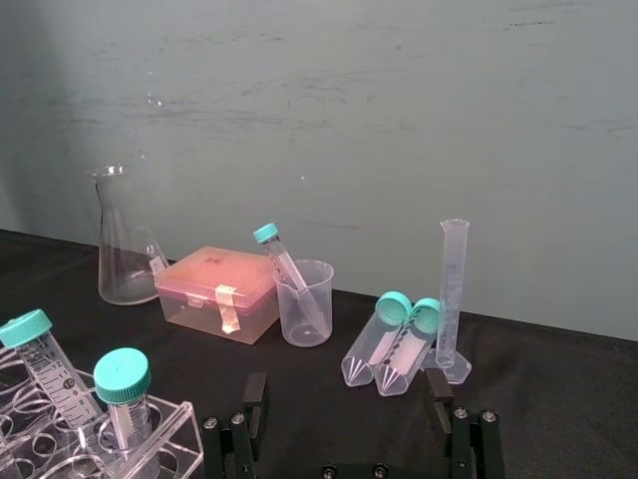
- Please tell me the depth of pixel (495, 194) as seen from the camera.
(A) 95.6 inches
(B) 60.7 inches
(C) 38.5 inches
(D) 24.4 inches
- D
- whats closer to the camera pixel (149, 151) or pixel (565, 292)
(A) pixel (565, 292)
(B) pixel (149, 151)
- A
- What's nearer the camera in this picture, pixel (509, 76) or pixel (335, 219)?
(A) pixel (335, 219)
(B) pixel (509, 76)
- B
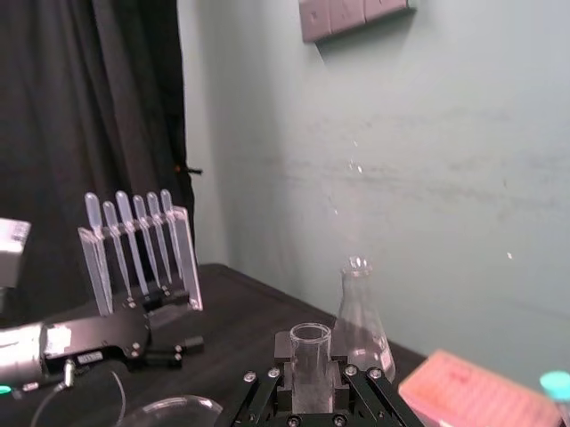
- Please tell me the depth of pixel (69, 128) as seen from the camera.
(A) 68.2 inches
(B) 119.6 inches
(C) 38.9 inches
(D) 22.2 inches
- C
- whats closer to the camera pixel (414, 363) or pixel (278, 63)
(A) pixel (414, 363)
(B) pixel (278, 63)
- A
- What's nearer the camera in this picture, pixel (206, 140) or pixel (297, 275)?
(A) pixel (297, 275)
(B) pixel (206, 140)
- A
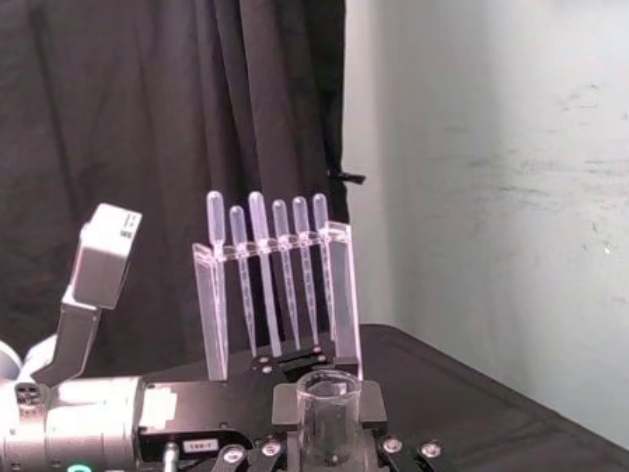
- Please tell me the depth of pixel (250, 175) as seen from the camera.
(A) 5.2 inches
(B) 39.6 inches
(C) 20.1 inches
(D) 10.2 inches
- B
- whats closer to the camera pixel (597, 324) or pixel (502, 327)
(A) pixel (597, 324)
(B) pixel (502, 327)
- A
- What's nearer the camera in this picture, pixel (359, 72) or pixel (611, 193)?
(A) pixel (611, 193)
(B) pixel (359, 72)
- A
